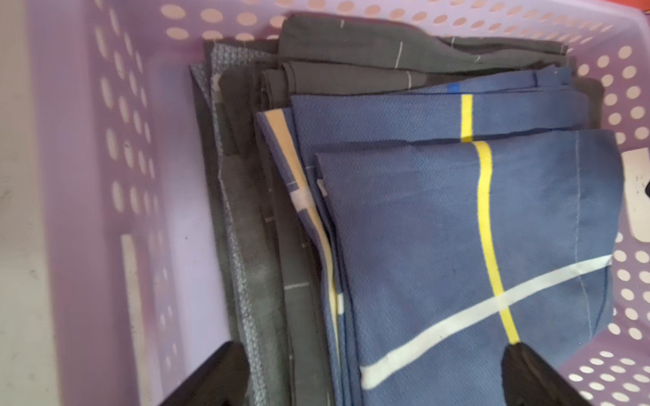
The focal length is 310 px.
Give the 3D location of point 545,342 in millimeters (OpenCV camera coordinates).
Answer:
(139, 83, 184)

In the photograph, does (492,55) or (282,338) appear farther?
(492,55)

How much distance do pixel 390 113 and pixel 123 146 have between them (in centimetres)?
11.1

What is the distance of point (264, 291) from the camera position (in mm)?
149

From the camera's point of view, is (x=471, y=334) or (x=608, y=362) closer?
(x=471, y=334)

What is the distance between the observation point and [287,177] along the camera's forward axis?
13.6 cm

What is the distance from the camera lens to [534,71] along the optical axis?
0.610 ft

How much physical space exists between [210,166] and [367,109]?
0.08 metres

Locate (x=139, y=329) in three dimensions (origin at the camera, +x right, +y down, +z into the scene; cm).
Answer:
(-5.5, 3.6, 10.8)

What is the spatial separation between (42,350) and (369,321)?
0.14 m

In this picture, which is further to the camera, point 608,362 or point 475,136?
point 608,362

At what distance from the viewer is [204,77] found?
0.525 ft

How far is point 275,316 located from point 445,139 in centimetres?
12.4

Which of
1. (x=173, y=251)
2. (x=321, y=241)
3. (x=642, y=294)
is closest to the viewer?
(x=321, y=241)

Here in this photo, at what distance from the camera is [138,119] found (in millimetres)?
135

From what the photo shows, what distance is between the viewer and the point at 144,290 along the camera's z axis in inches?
4.58

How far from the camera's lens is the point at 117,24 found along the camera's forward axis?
120 mm

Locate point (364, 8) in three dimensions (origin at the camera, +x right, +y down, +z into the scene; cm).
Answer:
(2.0, -9.0, 15.0)

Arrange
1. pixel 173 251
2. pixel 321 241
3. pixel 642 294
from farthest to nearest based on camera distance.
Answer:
pixel 642 294 → pixel 173 251 → pixel 321 241

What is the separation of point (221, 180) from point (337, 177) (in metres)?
0.06

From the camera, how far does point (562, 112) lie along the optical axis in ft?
0.61

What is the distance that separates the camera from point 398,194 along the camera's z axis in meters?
0.15

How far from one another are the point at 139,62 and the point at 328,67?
3.22 inches
